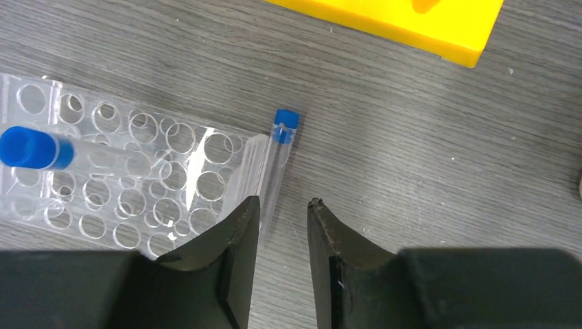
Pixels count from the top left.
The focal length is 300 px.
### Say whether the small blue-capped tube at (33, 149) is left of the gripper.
Yep.

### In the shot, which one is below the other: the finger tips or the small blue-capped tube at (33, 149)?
The finger tips.

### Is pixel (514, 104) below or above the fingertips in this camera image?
Above.

